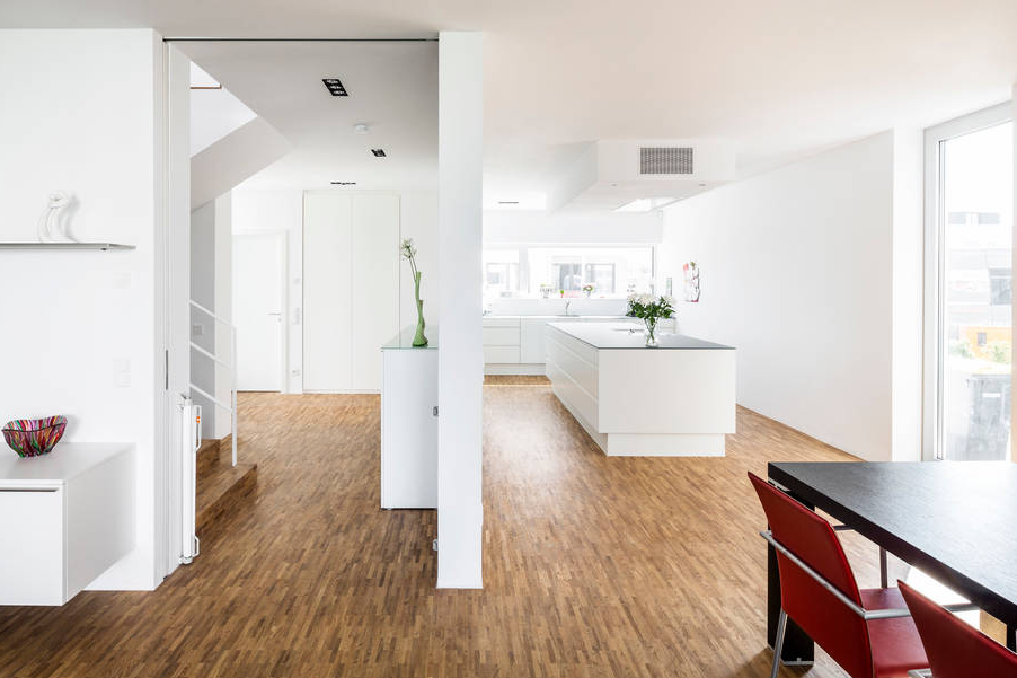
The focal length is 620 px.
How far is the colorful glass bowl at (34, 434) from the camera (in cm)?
269.3
